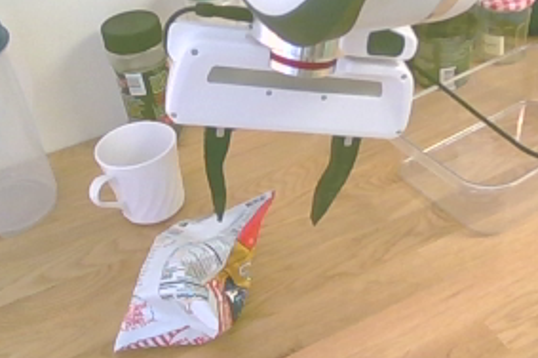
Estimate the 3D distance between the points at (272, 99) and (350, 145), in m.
0.09
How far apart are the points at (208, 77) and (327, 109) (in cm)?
10.0
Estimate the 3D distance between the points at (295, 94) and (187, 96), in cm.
8.4
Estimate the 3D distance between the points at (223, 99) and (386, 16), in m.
0.19
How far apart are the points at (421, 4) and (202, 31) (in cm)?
18.9
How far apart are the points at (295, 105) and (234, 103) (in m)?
0.05
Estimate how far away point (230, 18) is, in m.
0.57
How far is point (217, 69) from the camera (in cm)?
58.1
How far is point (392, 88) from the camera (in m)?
0.62
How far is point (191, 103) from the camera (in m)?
0.59
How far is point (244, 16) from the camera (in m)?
0.57
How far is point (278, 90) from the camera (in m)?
0.60
